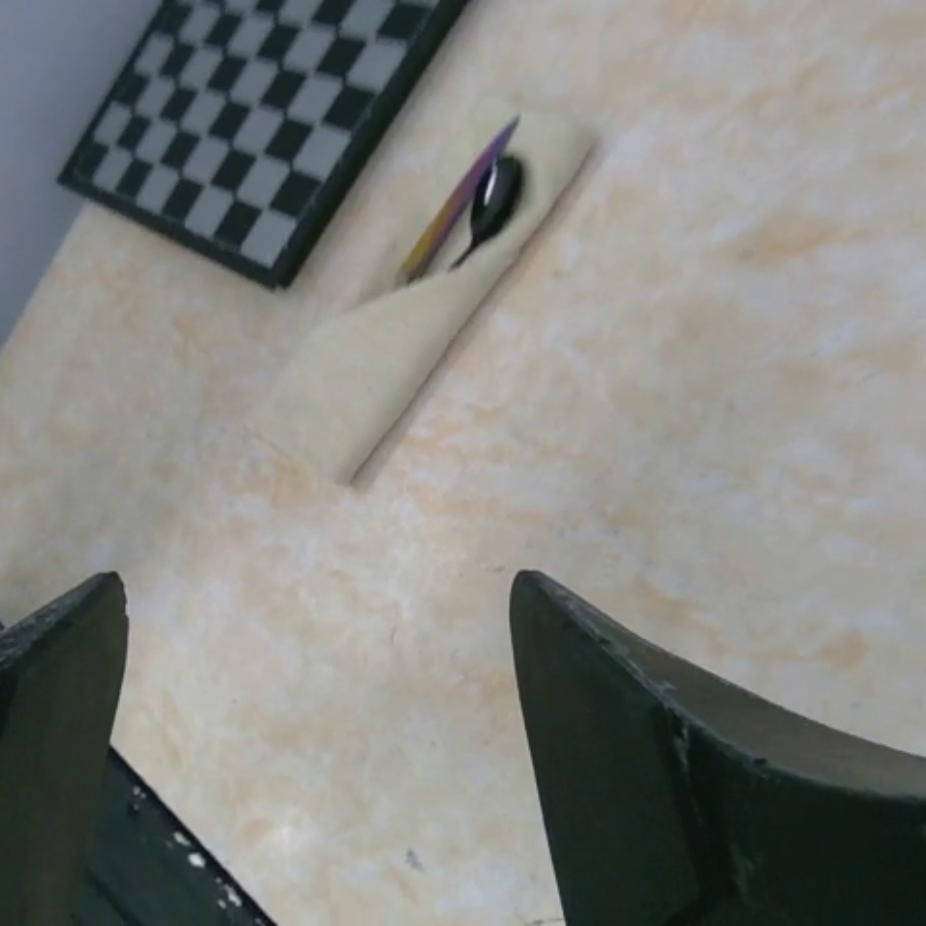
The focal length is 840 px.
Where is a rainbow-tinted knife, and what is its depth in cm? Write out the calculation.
Location: (438, 230)
Edge pixels: (404, 284), (507, 124)
Apparent size = sqrt((507 - 404)^2 + (284 - 124)^2) = 190 px
Real size: about 12.0 cm
Distance = focal length * real size / apparent size = 840 * 12.0 / 190 = 53.1 cm
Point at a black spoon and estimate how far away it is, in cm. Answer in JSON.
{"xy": [494, 201], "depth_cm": 50.7}
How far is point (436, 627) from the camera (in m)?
0.466
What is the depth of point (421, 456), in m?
0.503
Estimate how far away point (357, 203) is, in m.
0.589
